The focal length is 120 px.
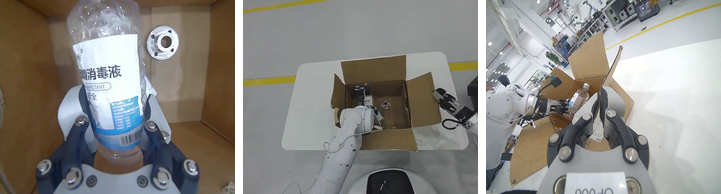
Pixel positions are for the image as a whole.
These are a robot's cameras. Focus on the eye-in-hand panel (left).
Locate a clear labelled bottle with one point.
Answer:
[104,51]

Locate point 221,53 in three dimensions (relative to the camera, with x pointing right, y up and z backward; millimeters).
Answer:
(181, 76, -195)

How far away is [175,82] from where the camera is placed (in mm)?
235

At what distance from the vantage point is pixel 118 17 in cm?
8.0

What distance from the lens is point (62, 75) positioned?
0.23 m

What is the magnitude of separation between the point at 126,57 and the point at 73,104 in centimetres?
5.8

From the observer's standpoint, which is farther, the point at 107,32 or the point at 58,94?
the point at 58,94

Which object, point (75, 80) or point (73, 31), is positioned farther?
point (75, 80)

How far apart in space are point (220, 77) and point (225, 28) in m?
0.08

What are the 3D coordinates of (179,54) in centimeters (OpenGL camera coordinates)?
(11.7, 8.0, -22.1)

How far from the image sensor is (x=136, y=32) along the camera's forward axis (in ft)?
0.28

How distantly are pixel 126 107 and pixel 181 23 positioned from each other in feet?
0.68

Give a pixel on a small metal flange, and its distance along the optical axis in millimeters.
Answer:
(162, 42), 213 millimeters

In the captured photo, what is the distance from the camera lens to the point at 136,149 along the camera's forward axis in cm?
11.4

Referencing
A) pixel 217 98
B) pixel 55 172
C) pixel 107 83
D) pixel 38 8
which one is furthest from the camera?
pixel 217 98

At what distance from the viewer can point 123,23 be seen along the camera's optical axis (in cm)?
8.1

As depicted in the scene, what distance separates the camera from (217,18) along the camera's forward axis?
0.630 ft

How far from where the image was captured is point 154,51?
21.5cm

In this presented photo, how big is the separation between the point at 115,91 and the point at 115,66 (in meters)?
0.02
